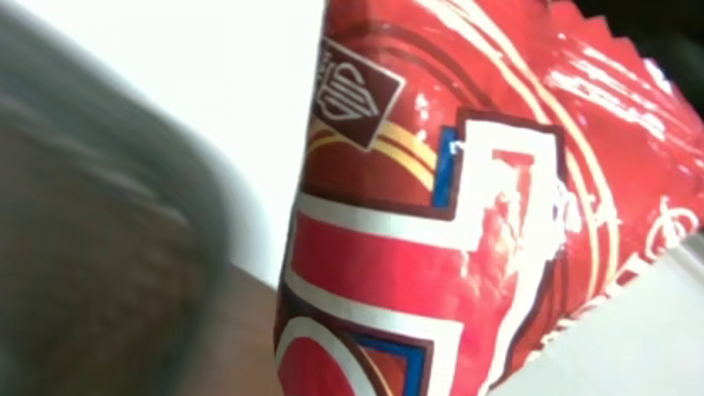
Answer this for the image: the point at 694,390 closer to the camera than the point at 66,224?
No.
What's the as-the-crow-flies distance from the point at 206,391 to the point at 66,224 (cm)? Round it.
27
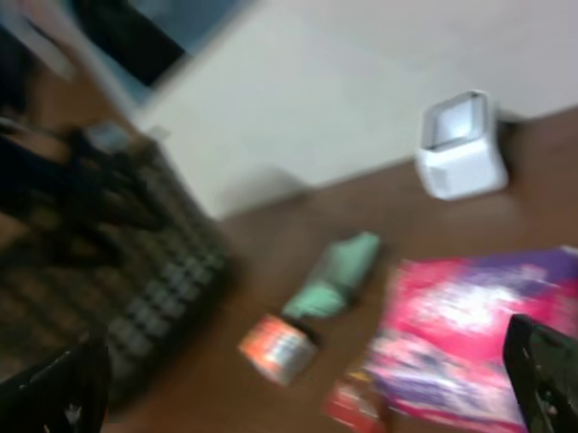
Answer this for the image: the point at 463,391 closer to the camera than the point at 532,63?
Yes.
What's the as-the-crow-flies distance from the point at 463,391 to the point at 19,304 (cm)? Round it.
48
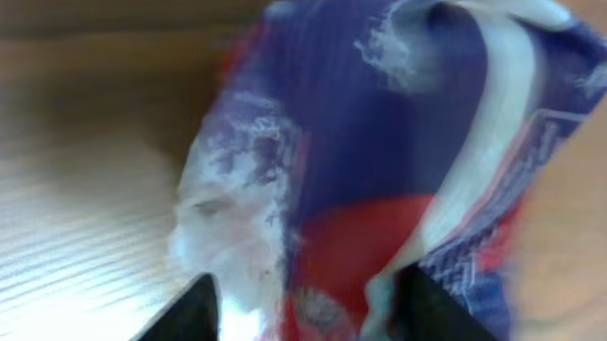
Answer this for the image: the point at 160,217 closer to the camera than the point at 539,202?
Yes.
What's the as-the-crow-flies distance from the point at 539,202 to the point at 56,86 (cm)? Round it.
28
